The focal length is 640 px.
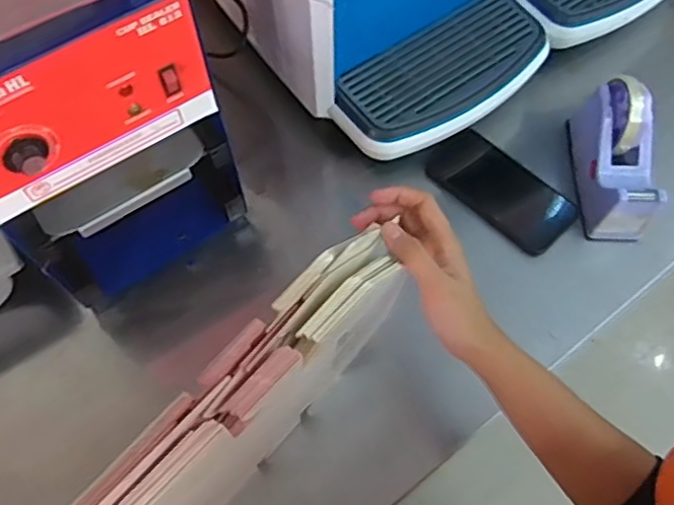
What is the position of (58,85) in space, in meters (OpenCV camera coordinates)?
(-0.188, -0.113, 0.431)

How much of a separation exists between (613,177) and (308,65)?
349 mm

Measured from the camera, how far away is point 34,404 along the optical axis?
662 millimetres

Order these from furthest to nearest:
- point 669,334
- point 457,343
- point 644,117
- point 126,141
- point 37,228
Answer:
point 669,334 → point 644,117 → point 37,228 → point 126,141 → point 457,343

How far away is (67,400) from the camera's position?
67.3 centimetres

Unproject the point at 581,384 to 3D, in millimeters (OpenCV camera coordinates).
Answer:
(743, 403, 1944)

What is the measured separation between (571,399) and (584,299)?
0.255 m

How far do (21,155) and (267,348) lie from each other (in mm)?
232

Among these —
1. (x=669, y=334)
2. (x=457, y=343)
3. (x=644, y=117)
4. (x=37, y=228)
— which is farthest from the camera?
(x=669, y=334)

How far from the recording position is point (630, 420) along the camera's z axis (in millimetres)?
1934

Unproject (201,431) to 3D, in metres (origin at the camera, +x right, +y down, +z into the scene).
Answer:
(-0.076, 0.100, 0.356)

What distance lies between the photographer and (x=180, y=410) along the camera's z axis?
1.182ft

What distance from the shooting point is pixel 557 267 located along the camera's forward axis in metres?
0.704

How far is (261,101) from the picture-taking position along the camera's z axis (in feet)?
2.802

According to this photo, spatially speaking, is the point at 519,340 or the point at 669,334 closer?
the point at 519,340

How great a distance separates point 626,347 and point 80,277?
1.707m

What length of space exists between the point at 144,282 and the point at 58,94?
12.12 inches

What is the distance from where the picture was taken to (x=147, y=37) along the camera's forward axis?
44.2cm

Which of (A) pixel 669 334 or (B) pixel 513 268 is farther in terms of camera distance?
(A) pixel 669 334

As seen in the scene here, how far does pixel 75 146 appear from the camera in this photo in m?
0.481

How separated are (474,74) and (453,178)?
0.120m

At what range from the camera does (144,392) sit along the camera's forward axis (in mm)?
697

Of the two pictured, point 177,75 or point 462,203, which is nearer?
point 177,75
